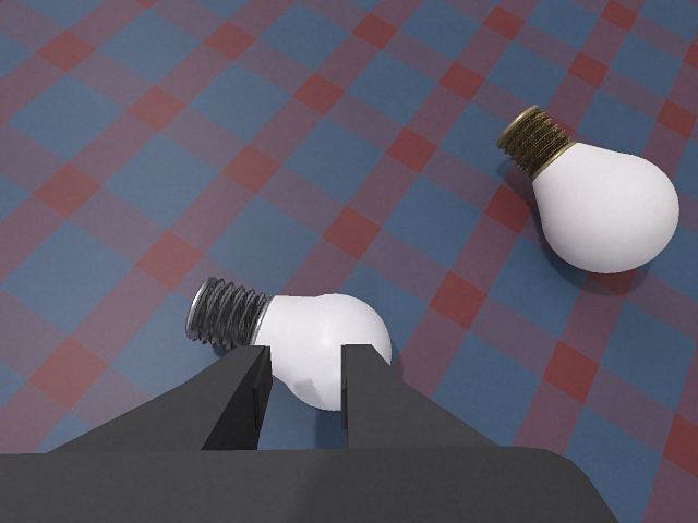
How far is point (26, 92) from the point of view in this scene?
8.75 inches

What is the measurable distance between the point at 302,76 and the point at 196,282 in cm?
12.7

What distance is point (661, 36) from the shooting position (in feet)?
0.961

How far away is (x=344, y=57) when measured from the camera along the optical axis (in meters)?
0.255

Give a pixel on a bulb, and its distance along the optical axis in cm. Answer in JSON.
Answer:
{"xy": [289, 333], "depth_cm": 15.7}

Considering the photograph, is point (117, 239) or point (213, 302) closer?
point (213, 302)

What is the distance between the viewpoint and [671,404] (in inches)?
8.01

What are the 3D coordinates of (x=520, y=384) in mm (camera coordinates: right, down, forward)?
(75, 54, 199)

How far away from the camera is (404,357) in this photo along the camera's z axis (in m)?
0.197

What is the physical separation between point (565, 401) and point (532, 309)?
0.137 feet

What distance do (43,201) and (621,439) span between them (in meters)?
0.274

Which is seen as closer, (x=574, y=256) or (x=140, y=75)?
(x=574, y=256)

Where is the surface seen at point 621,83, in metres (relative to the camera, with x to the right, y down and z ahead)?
(0.164, -0.107, 0.273)

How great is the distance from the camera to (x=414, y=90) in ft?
0.826

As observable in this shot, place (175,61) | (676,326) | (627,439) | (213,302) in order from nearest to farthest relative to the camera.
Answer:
(213,302)
(627,439)
(676,326)
(175,61)

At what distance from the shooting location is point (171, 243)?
20.3 centimetres

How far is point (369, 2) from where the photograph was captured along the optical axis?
0.894 ft

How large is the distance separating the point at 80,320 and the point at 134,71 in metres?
0.132
